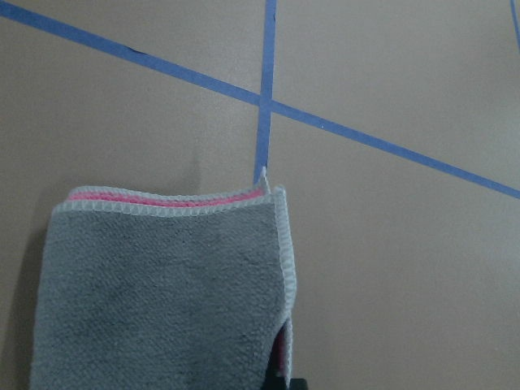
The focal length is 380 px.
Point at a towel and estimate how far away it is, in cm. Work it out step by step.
Location: (166, 292)
Edge pixels: (41, 283), (295, 283)
Span in the image = 295 − 41 = 254 px
Real span ≈ 12.3 cm
Distance = focal length × real span ÷ span in the image = 380 × 12.3 ÷ 254 = 18.4 cm
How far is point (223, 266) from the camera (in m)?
0.19
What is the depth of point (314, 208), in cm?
27.7
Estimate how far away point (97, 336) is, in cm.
17.4
